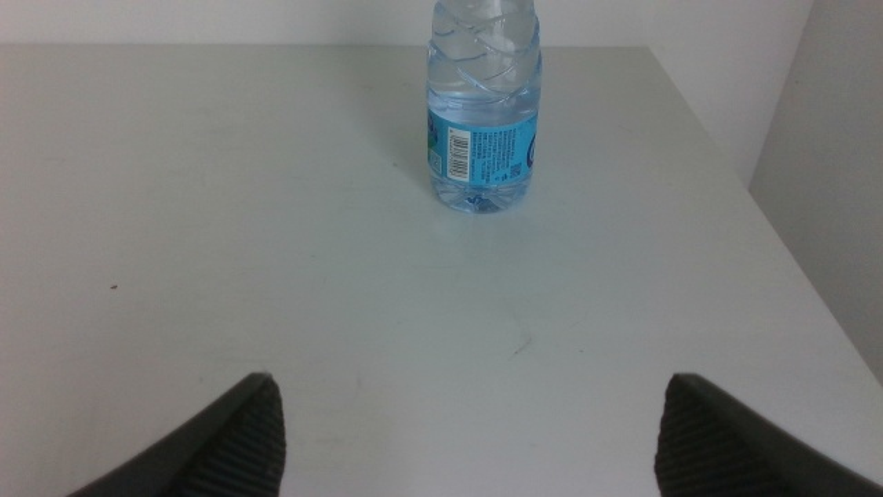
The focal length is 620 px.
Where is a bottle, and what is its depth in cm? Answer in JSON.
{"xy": [486, 61], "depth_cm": 32.2}
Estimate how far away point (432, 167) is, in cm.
37.1
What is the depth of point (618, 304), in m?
0.308
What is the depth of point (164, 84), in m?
0.522
